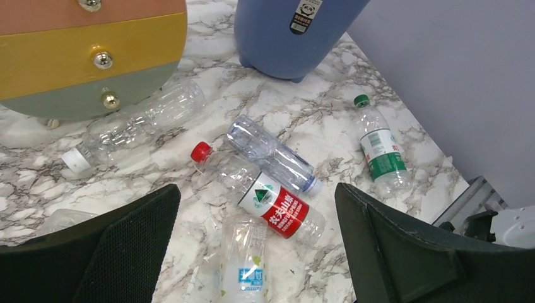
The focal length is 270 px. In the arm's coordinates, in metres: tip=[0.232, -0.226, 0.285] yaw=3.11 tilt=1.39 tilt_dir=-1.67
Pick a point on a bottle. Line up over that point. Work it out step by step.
Bottle: pixel (262, 197)
Going straight down, the gripper lands at: (197, 260)
Error right in the image ≈ 0.076 m
Error up in the image ≈ 0.079 m
Image right, in the arm's axes = (cos(yaw), sin(yaw)) = (cos(3.11), sin(3.11)) = (-1.000, 0.032)
Image up, in the arm's axes = (-sin(yaw), cos(yaw)) = (-0.032, -1.000)
Move = error right * image right + error up * image up = 0.076 * (-1.000, 0.032) + 0.079 * (-0.032, -1.000) = (-0.079, -0.077) m
Target = tip + move = (0.232, -0.226) + (-0.079, -0.077) = (0.153, -0.303) m
Distance to move = sqrt((-0.079)^2 + (-0.077)^2) = 0.110 m
Already lined up (within 0.02 m)? 0.110 >= 0.02, so no
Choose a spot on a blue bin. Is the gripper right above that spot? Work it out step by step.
Blue bin: pixel (288, 31)
Going straight down, the gripper lands at: (197, 260)
Error right in the image ≈ 0.092 m
Error up in the image ≈ 0.346 m
Image right, in the arm's axes = (cos(yaw), sin(yaw)) = (cos(3.11), sin(3.11)) = (-1.000, 0.032)
Image up, in the arm's axes = (-sin(yaw), cos(yaw)) = (-0.032, -1.000)
Move = error right * image right + error up * image up = 0.092 * (-1.000, 0.032) + 0.346 * (-0.032, -1.000) = (-0.103, -0.343) m
Target = tip + move = (0.232, -0.226) + (-0.103, -0.343) = (0.129, -0.569) m
Distance to move = sqrt((-0.103)^2 + (-0.343)^2) = 0.358 m
Lined up (within 0.02 m)? 0.358 >= 0.02, so no
